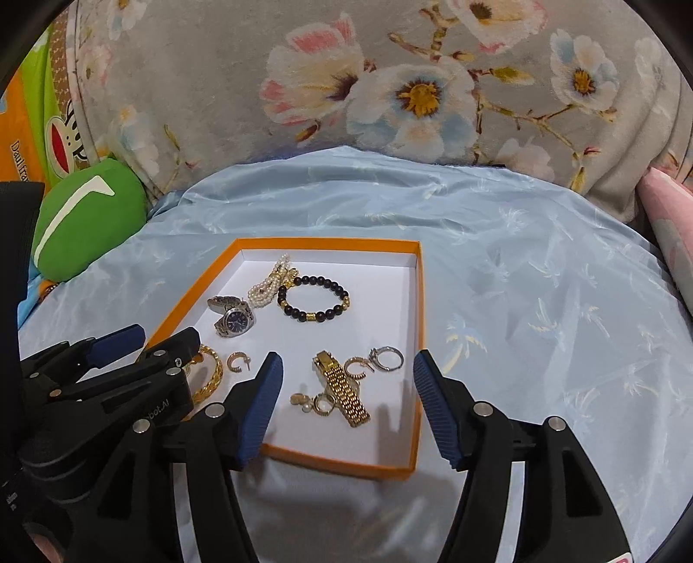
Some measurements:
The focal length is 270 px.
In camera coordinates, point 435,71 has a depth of 28.4 centimetres.
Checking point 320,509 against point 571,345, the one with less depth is point 320,509.
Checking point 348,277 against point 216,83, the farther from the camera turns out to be point 216,83.
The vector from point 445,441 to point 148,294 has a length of 35.6 centimetres.
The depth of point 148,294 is 27.6 centimetres.
